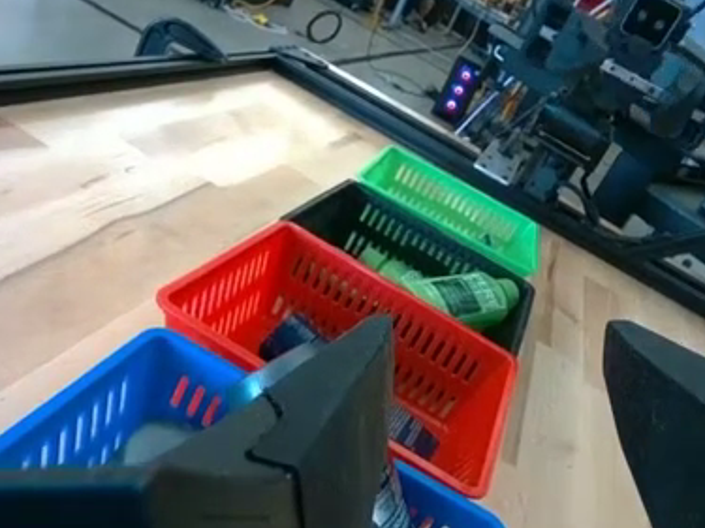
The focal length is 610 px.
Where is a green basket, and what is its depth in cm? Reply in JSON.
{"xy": [442, 200], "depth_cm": 51.4}
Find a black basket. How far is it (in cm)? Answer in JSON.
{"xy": [354, 218], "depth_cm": 43.5}
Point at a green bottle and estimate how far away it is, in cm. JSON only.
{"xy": [474, 297], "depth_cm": 36.5}
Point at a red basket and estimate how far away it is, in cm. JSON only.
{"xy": [282, 275], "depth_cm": 34.0}
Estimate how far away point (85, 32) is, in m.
2.345
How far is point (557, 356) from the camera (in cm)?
48.8
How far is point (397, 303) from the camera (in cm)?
32.0
